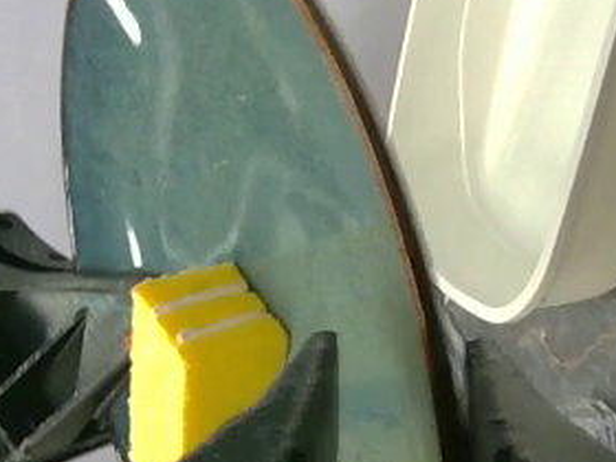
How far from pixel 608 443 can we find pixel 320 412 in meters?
0.41

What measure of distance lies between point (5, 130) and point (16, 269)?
384 millimetres

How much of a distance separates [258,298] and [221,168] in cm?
3.4

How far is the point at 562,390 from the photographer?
531 mm

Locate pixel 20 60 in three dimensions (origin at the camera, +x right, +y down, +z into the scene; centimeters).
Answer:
(-20.4, -12.2, 64.8)

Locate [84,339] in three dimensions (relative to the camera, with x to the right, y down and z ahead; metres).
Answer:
(-0.072, 0.036, 0.290)

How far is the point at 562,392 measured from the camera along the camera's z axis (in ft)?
1.74

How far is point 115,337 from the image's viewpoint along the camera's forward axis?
282 millimetres

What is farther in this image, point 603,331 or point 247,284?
point 603,331

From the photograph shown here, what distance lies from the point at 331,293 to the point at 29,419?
0.17 meters

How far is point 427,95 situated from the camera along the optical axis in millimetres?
651

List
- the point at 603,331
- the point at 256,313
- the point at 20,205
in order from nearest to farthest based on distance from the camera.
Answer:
the point at 256,313, the point at 603,331, the point at 20,205

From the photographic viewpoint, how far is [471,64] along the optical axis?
0.65 m

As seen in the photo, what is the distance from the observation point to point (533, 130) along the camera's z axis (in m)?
0.59

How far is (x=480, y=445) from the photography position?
0.11 metres

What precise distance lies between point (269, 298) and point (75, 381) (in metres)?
0.12

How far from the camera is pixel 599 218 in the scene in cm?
41.9

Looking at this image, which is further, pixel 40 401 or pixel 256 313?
pixel 40 401

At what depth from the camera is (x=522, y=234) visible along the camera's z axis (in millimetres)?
576

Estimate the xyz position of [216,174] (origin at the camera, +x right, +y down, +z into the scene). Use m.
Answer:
(-0.022, -0.014, 0.223)

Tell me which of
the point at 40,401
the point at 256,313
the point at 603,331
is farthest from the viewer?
the point at 603,331

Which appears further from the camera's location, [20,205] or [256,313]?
[20,205]

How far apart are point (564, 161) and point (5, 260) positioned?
0.36 meters
